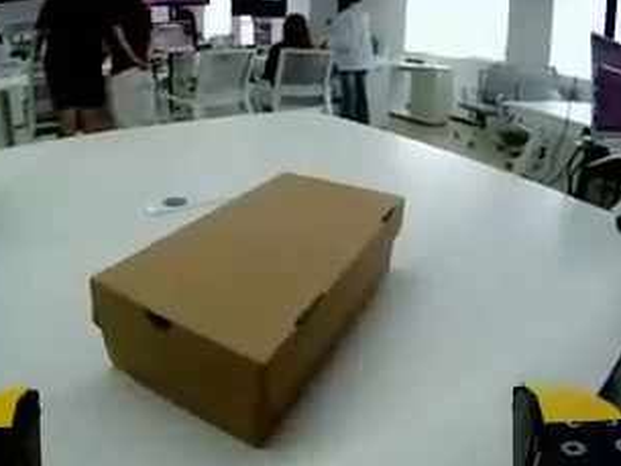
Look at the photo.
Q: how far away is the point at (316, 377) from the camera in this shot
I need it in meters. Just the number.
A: 0.35
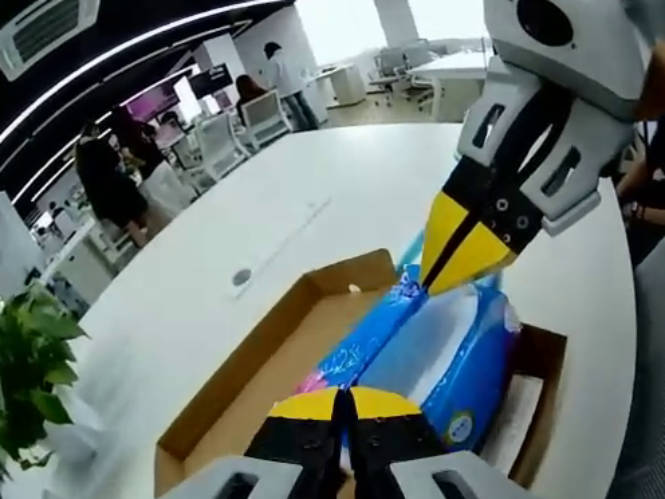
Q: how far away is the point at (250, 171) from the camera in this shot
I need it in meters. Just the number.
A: 0.96
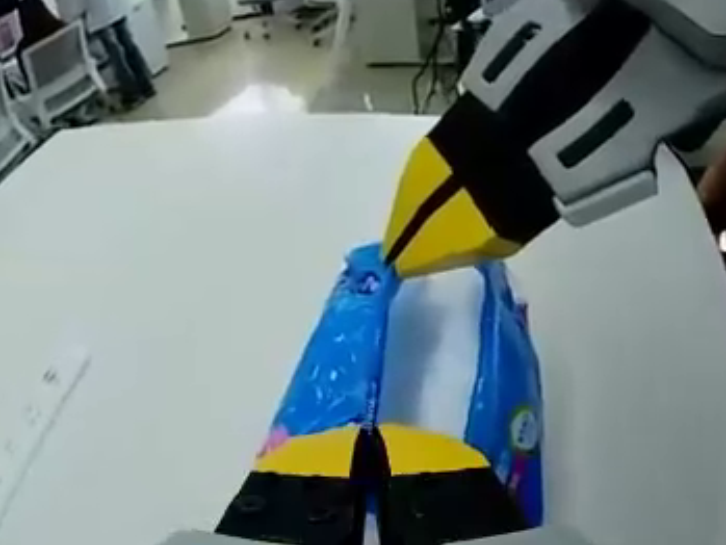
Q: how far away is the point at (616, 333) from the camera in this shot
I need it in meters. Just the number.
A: 0.30
